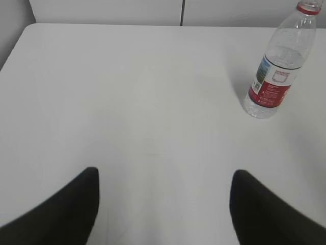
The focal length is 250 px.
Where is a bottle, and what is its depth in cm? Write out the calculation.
Pixel: (274, 64)
Edges: (266, 48), (302, 66)
Span in pixels = √((302 − 266)² + (66 − 48)²) = 40 px
True span ≈ 6.0 cm
Distance = focal length × true span ÷ span in pixels = 250 × 6.0 ÷ 40 = 37.5 cm
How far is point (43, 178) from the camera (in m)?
0.376
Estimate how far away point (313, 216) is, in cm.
35.4
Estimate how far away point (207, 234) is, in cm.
33.0
